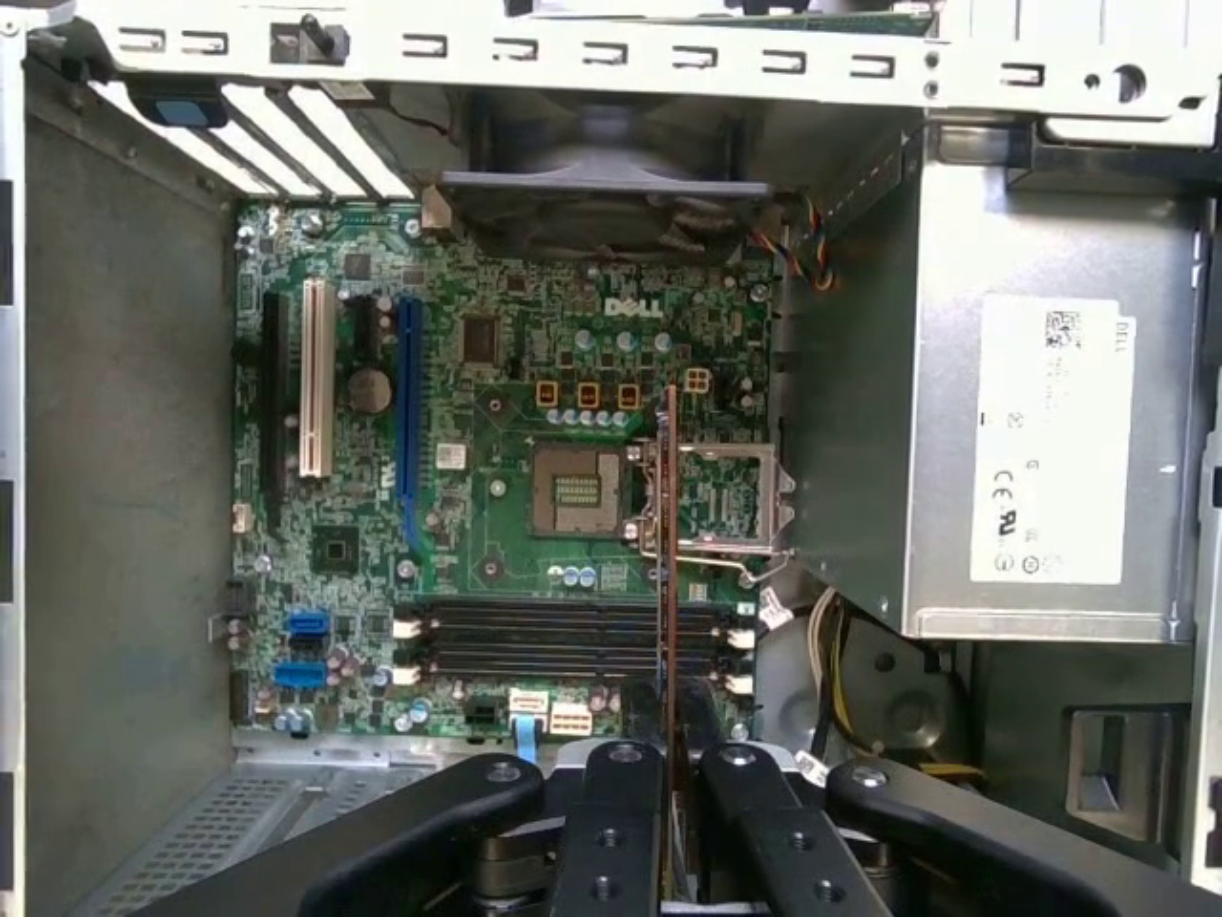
What's the z-distance of the white printed label at (1049, 442) from the camera? Roughly is fine. Say it as you would aloud. Answer: twenty-one centimetres
I'm curious how long the white printed label at (1049, 442) is. Roughly is fine. Say it as you would aloud. Answer: eight centimetres
Please work out how wide the white printed label at (1049, 442) is. Roughly is fine. Say it as you would aloud. Answer: four centimetres
What's the distance to the grey power supply at (879, 419) from the camera position? Roughly is fine. Say it as you would aloud. Answer: twenty-three centimetres
